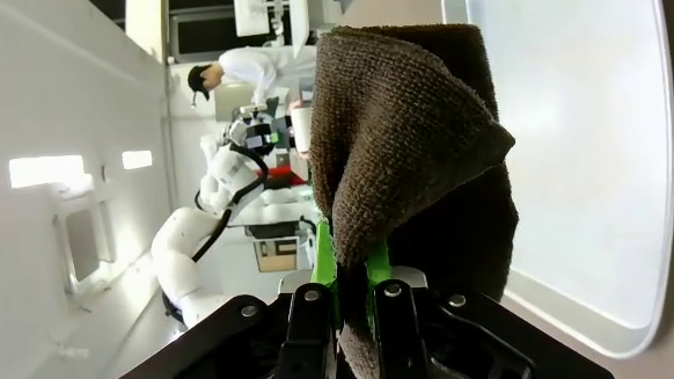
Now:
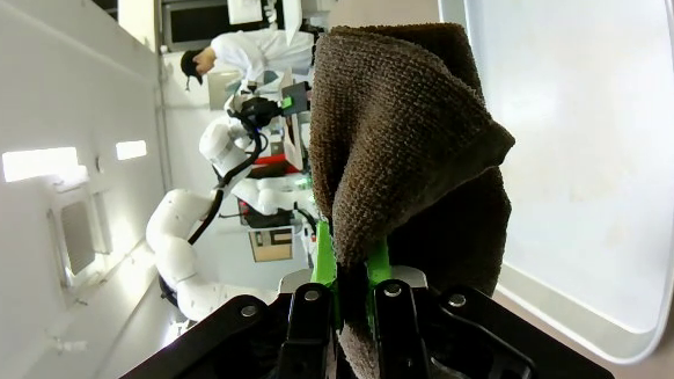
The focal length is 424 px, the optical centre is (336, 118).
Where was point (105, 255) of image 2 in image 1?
[110, 263]
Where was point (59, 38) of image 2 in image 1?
[67, 47]
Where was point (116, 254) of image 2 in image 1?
[120, 262]
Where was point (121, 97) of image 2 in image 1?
[127, 107]
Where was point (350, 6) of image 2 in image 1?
[355, 16]
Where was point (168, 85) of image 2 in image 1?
[175, 95]
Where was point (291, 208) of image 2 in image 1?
[297, 219]
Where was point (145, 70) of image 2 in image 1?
[152, 80]
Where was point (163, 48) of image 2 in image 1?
[170, 59]
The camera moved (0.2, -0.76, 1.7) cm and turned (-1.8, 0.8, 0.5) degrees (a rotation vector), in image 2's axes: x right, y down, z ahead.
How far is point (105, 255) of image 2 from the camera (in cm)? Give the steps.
Match in image 1: (110, 263)
Lens distortion: too large to triangulate
Estimated depth ≈ 316.8 cm
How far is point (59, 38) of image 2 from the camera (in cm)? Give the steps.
Match in image 1: (67, 47)
Lens distortion: too large to triangulate
Estimated depth ≈ 281.5 cm
